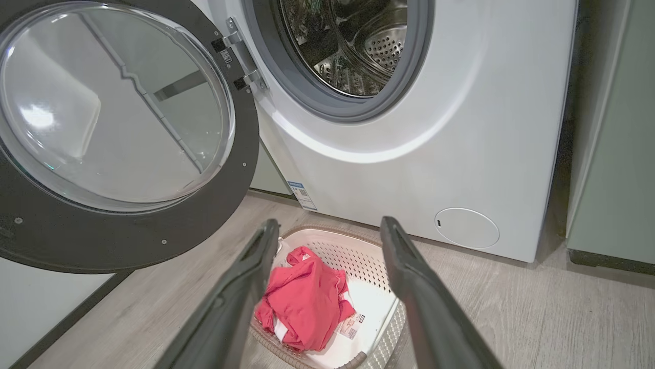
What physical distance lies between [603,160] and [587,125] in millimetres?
44

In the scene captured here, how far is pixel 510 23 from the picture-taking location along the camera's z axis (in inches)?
9.43

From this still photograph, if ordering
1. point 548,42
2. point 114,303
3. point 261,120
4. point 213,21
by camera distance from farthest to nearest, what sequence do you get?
point 114,303 > point 261,120 > point 213,21 > point 548,42

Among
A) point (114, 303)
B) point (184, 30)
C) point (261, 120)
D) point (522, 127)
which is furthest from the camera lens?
point (114, 303)

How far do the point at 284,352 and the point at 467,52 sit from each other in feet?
1.524

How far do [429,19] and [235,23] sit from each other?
1.186ft

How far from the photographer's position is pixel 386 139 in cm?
45.4

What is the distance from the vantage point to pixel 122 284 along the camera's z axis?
2.965 ft

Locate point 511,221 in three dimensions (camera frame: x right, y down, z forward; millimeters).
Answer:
(298, 59, 397)

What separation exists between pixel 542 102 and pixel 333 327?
0.470 metres

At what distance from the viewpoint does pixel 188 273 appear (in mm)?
807

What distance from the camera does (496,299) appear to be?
435 mm

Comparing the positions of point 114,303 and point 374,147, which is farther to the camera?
point 114,303

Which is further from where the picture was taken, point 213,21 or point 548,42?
point 213,21

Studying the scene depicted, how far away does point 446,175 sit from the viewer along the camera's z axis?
40.9 centimetres

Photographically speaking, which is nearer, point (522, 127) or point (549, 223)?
point (522, 127)

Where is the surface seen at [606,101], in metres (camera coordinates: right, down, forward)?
(0.285, -0.085, 0.239)

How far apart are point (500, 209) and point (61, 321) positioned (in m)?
1.368

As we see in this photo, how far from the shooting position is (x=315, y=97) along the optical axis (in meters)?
0.500

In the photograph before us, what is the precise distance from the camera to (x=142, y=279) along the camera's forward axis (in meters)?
0.880

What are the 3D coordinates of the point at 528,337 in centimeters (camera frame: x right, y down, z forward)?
(31.6, 23.9, 37.7)

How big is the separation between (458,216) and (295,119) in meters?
0.385

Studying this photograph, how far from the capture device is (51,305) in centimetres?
81.3
